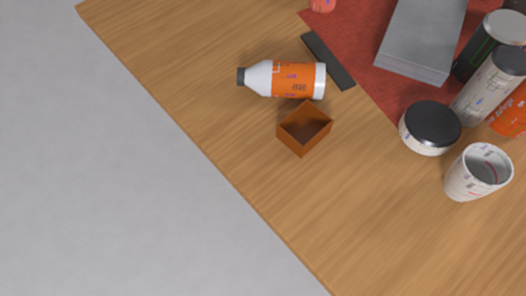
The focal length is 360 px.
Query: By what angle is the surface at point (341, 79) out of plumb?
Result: 89°
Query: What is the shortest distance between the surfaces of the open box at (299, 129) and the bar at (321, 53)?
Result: 7.4 centimetres
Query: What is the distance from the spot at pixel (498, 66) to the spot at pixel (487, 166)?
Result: 13.4 centimetres
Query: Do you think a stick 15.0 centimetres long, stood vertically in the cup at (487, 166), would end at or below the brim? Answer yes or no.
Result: No
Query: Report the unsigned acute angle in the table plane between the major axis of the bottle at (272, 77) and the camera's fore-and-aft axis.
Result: 87°
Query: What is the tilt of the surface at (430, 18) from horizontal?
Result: 0°
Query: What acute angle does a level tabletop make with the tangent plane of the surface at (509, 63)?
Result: 1°
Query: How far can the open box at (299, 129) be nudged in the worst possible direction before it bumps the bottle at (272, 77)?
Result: 1.2 centimetres
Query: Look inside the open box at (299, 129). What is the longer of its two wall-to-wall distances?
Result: 6.4 centimetres
